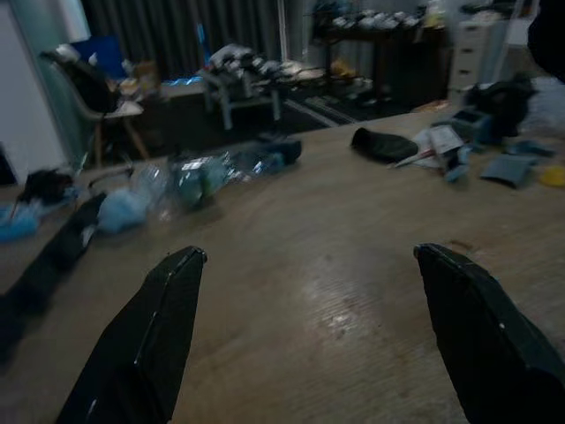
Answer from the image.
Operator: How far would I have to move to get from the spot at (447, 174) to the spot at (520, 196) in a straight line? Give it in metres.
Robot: My estimate is 0.093 metres.
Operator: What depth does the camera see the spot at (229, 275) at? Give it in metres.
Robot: Looks like 0.346 metres.
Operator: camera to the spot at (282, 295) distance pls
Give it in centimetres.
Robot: Its depth is about 31.8 centimetres.
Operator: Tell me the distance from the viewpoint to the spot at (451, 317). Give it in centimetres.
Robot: Its depth is about 8.9 centimetres.
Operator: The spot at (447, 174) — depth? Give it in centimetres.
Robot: Somewhere near 50.4 centimetres.
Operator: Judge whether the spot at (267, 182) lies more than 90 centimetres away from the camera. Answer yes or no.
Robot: No.
